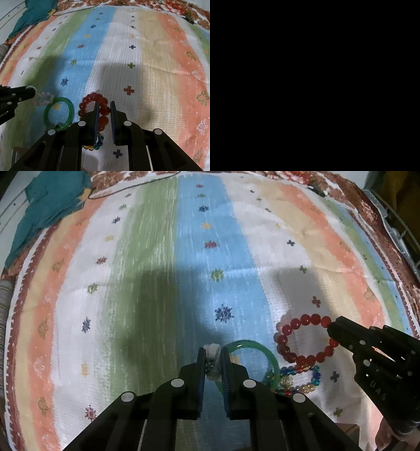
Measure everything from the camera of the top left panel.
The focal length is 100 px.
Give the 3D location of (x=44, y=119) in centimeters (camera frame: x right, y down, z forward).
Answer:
(-13.2, 7.4, 17.7)

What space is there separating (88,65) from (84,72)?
0.022 meters

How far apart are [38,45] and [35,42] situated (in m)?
0.054

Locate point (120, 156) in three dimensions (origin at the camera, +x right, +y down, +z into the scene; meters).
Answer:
(0.025, 0.117, 0.131)

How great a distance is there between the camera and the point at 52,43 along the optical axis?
29.4 cm

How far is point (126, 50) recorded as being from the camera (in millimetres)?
229

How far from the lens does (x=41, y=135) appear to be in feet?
0.522

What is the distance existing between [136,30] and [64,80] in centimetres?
26.4

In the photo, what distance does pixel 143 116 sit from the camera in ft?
0.514

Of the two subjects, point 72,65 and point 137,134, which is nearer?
point 137,134

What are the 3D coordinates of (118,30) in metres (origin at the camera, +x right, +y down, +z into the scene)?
(0.042, -0.175, 0.278)

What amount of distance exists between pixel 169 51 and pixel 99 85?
0.211m

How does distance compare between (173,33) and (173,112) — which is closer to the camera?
(173,112)

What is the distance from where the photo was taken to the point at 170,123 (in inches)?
5.61

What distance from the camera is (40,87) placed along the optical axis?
0.704 ft

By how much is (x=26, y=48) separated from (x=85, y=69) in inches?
13.94

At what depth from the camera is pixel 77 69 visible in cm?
22.3

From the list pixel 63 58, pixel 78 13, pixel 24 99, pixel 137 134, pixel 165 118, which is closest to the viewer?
pixel 137 134

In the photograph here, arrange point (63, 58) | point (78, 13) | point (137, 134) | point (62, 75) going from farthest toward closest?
point (78, 13), point (63, 58), point (62, 75), point (137, 134)

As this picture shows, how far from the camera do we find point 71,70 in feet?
0.740

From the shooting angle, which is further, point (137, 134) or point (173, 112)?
point (173, 112)

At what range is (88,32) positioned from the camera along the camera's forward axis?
29.3 centimetres

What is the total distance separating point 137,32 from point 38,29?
51.9cm
